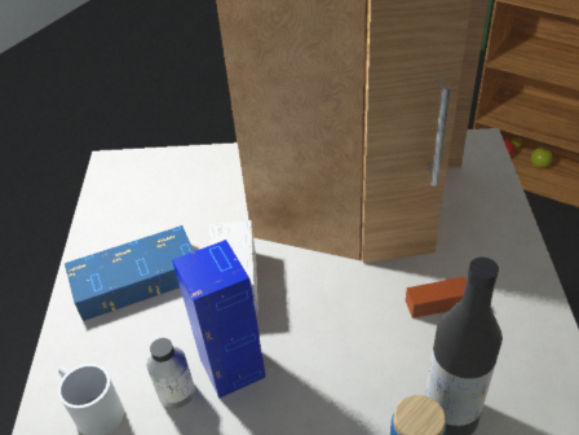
what is distance of the mug seen at 85,391 to the camera

92.6 cm

Where along the depth axis is the bottle seen at 465,352, counting from the camera?

73.2 cm

At what distance from the camera does the surface at 482,354 appear?

73.2 cm

Can you tell how far the surface at 70,180 is from the camera?

242.5 cm

How far is the surface at 228,215 from where the picture was taken?

120.2 cm

